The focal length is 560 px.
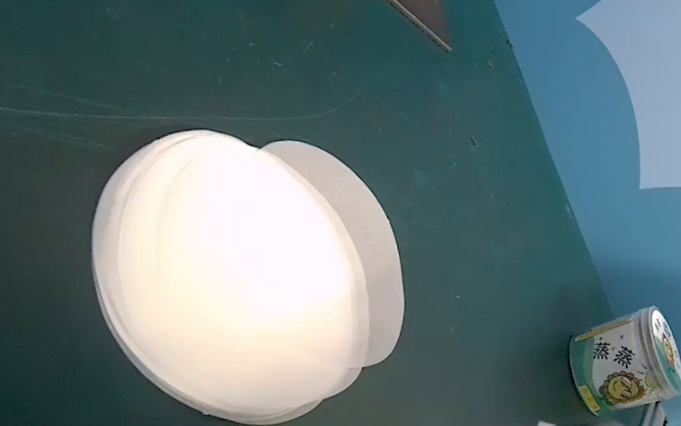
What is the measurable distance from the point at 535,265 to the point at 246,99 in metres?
0.295

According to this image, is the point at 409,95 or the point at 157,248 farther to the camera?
the point at 409,95

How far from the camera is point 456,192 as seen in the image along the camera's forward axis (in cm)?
41.5

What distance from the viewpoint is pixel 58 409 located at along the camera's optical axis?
0.196 meters

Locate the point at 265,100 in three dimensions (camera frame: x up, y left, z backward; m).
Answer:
(0.051, 0.033, -0.306)

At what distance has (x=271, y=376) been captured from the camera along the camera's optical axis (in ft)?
0.804

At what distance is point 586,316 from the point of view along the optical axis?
523 mm

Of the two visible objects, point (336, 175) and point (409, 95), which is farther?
point (409, 95)

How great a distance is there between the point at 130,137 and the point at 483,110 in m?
0.327

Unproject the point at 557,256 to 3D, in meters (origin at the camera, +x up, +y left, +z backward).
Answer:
(-0.039, -0.212, -0.515)

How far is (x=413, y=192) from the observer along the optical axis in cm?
37.3

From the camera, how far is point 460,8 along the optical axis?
1.719 ft

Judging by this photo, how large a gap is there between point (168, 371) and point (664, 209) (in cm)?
59.4

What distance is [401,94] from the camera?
0.400 metres

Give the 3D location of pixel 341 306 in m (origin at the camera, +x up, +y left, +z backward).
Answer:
(-0.045, -0.003, -0.289)

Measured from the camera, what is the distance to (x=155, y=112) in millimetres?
258

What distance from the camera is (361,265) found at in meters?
0.310

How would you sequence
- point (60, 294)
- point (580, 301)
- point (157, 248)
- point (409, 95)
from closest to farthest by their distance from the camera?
point (60, 294) < point (157, 248) < point (409, 95) < point (580, 301)

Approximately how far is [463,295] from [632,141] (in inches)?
14.91

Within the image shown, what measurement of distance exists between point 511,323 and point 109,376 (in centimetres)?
29.1

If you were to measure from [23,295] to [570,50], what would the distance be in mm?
607

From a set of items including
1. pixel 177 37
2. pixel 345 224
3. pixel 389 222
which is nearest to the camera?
pixel 177 37

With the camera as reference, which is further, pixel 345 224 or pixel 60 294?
pixel 345 224
